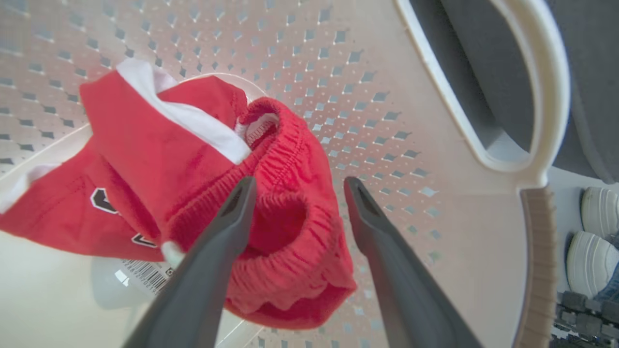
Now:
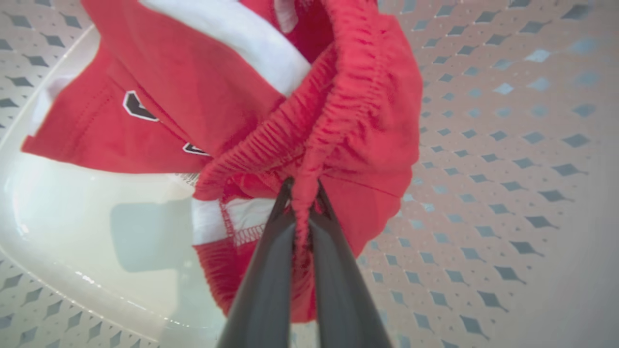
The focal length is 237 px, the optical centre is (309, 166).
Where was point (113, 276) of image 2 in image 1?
out of view
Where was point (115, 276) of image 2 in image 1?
out of view
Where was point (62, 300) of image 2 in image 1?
out of view
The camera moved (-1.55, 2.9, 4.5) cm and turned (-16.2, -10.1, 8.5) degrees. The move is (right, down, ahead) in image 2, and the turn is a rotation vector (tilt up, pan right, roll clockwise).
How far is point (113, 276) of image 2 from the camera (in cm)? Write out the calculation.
In image 1: out of view, so can't triangulate
Estimated depth ~ 14.3 cm
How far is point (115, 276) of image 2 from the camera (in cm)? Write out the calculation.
In image 1: out of view, so can't triangulate
Estimated depth ~ 14.4 cm
